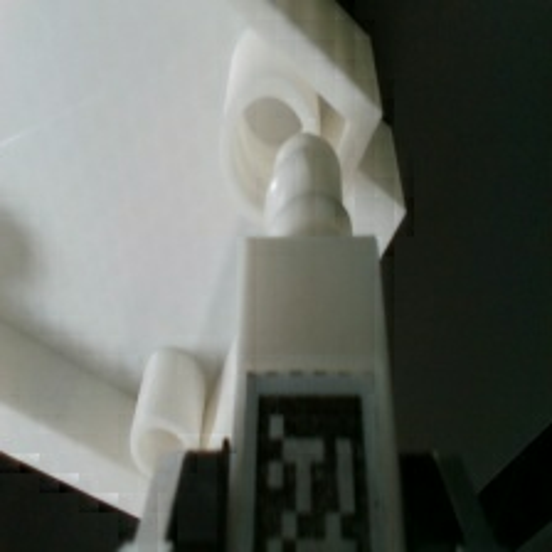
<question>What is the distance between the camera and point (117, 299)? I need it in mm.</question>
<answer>Roughly 190 mm from the viewpoint.</answer>
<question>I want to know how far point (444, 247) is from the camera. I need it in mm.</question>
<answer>176 mm, roughly.</answer>
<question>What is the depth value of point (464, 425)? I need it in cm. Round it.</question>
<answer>The camera is 23 cm from point (464, 425).</answer>
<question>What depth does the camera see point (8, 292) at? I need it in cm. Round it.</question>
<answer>Approximately 19 cm.</answer>
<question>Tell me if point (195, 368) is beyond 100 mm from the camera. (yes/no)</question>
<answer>Yes</answer>
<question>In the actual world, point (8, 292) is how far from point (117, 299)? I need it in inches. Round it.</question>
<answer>Around 2 in, point to point.</answer>
